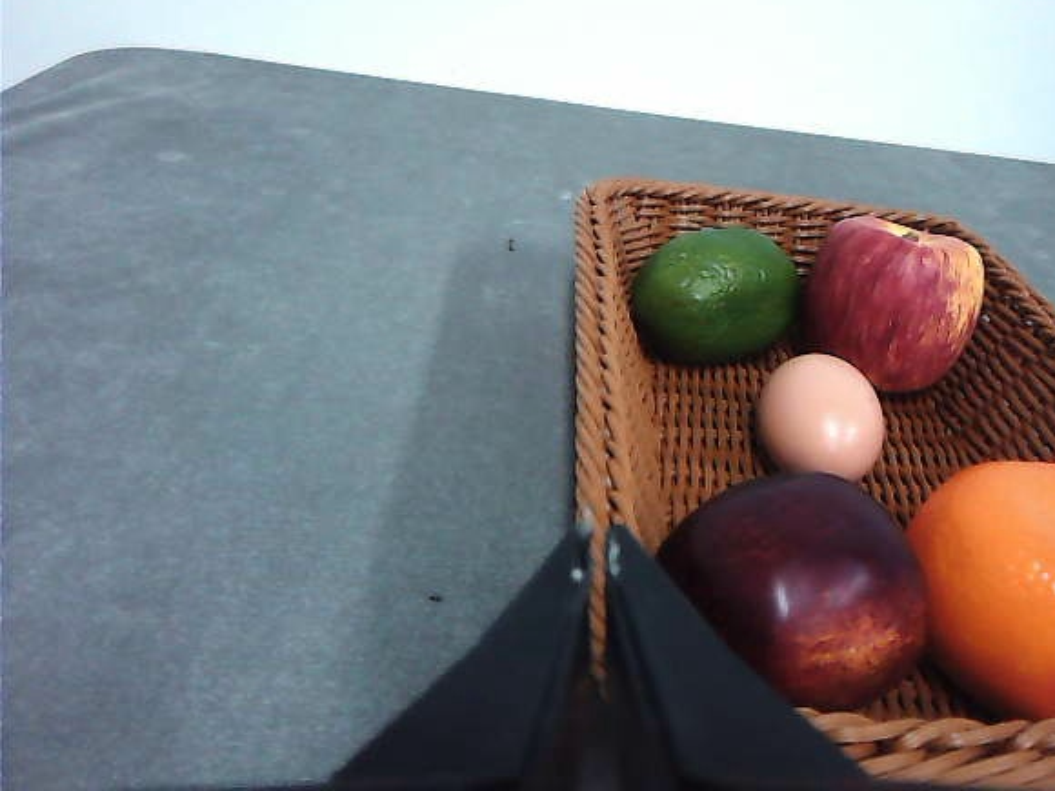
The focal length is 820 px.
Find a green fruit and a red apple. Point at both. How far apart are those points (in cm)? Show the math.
Green fruit: pixel (713, 295), depth ≈ 33.5 cm
Red apple: pixel (892, 291), depth ≈ 33.0 cm
Gap in the image plane ≈ 7.0 cm
Depth gap = 33.5 − 33.0 = 0.5 cm
Straight-line distance = √(gap in the image plane² + depth gap²) = √(7.0² + 0.5²) = 7.0 cm
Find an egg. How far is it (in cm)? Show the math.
Pixel: (819, 413)
Opposite edges: (760, 407), (882, 422)
Span in pixels = √((882 − 760)² + (422 − 407)²) = 123 px
True span ≈ 4.3 cm
Distance = focal length × true span / span in pixels = 820 × 4.3 / 123 = 28.7 cm
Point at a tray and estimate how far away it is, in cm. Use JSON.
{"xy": [1028, 391], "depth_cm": 32.8}
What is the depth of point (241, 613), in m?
0.243
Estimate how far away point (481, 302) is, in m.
0.412
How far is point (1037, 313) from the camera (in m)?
0.341
